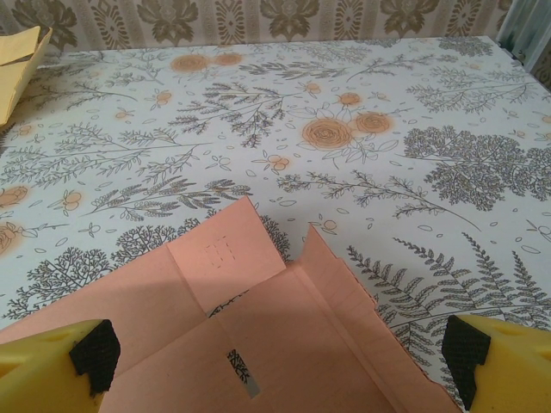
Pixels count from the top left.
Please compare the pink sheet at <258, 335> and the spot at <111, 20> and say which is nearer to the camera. It looks like the pink sheet at <258, 335> is nearer.
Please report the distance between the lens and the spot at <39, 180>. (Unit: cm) Around 24.3 cm.
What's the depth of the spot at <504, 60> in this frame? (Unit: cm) Its depth is about 34.9 cm.
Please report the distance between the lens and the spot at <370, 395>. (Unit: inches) Looks like 5.7 in.
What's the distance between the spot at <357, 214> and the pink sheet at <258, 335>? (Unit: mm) Looks like 100 mm.
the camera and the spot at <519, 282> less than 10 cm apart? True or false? False
